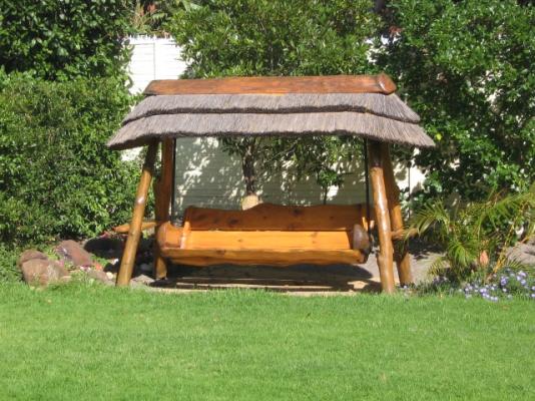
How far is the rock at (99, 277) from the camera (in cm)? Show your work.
Edge pixels: (84, 271), (112, 281)
True size ≈ 37.4 cm
Size in pixels = √((112 - 84)² + (281 - 271)²) = 30 px
Focal length ≈ 890 px
Distance = focal length · true size / size in pixels = 890 · 37.4 / 30 = 1109.5 cm
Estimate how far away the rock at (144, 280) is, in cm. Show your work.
Edge pixels: (133, 277), (154, 281)
True size ≈ 28.5 cm
Size in pixels = √((154 - 133)² + (281 - 277)²) = 21 px
Distance = focal length · true size / size in pixels = 890 · 28.5 / 21 = 1207.9 cm
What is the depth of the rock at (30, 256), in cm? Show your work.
Edge pixels: (17, 262), (45, 254)
True size ≈ 35.8 cm
Size in pixels = √((45 - 17)² + (262 - 254)²) = 29 px
Distance = focal length · true size / size in pixels = 890 · 35.8 / 29 = 1098.7 cm
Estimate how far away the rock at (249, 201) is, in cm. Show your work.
Edge pixels: (240, 205), (261, 199)
True size ≈ 30.6 cm
Size in pixels = √((261 - 240)² + (205 - 199)²) = 22 px
Distance = focal length · true size / size in pixels = 890 · 30.6 / 22 = 1237.9 cm
